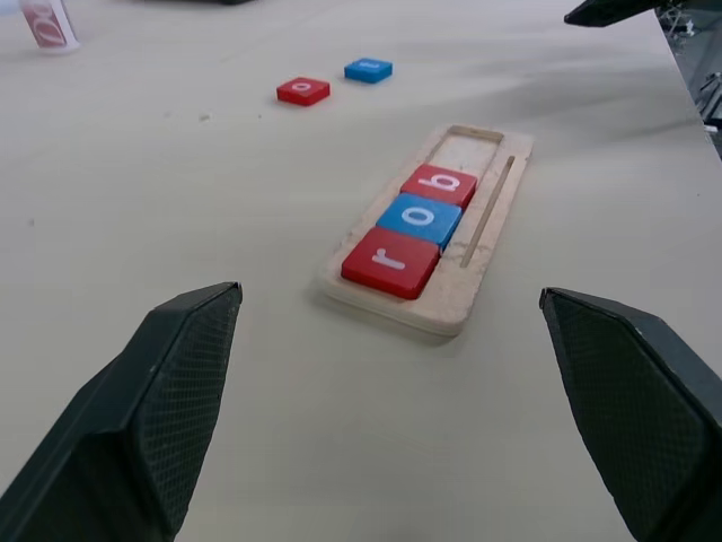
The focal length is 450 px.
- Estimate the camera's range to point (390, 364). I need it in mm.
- Roughly 166 mm from the viewpoint.
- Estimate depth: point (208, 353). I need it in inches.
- Roughly 3.3 in from the viewpoint.
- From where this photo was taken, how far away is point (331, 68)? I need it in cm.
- 40.1 cm, roughly.
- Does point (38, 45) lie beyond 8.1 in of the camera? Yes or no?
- Yes
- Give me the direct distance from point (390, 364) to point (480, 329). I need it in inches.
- 1.6 in
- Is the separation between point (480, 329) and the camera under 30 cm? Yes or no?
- Yes
